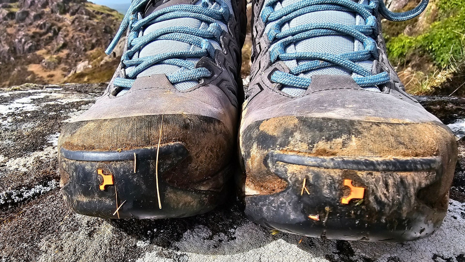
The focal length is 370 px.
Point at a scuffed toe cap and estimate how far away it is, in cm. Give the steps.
Pixel: (147, 134)
Edges: (62, 129), (232, 150)
Apparent span = √((232 - 62)² + (150 - 129)²) = 171 px
Physical span ≈ 10.1 cm
Distance from the camera = focal length · physical span / apparent span = 370 · 10.1 / 171 = 21.9 cm
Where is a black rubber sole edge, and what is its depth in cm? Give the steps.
Pixel: (357, 215)
Edges: (244, 197), (444, 210)
Apparent span = √((444 - 244)² + (210 - 197)²) = 200 px
Physical span ≈ 10.2 cm
Distance from the camera = focal length · physical span / apparent span = 370 · 10.2 / 200 = 18.9 cm
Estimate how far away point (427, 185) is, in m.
0.190
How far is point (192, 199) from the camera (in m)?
0.224
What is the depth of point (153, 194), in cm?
21.0
